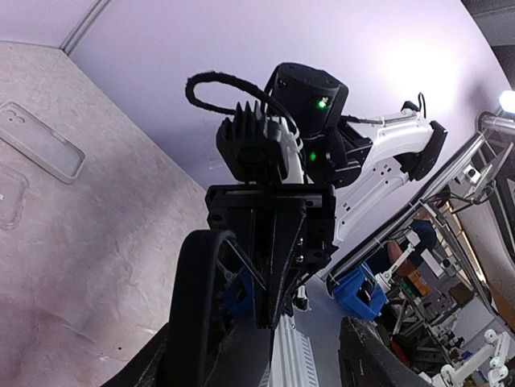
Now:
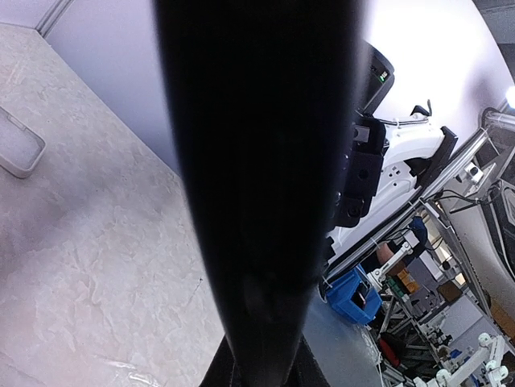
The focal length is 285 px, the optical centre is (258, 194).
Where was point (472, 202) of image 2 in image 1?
[469, 202]
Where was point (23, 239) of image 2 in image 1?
[74, 232]
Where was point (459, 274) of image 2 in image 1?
[460, 271]
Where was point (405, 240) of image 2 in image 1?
[407, 239]
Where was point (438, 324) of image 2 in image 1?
[449, 326]
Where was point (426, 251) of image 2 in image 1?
[427, 250]
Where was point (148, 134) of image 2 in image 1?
[168, 145]
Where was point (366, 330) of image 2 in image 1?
[372, 326]
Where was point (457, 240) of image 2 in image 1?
[454, 238]
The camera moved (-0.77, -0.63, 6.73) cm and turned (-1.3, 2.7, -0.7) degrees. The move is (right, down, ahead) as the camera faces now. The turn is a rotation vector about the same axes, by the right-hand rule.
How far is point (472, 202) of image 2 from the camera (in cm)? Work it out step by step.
Same point in image 1: (469, 202)
Lens distortion: too large to triangulate
Depth by eye ≈ 60.8 cm
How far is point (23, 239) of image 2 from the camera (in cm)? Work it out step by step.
Same point in image 1: (74, 232)
Lens distortion: too large to triangulate
Depth by eye ≈ 18.7 cm
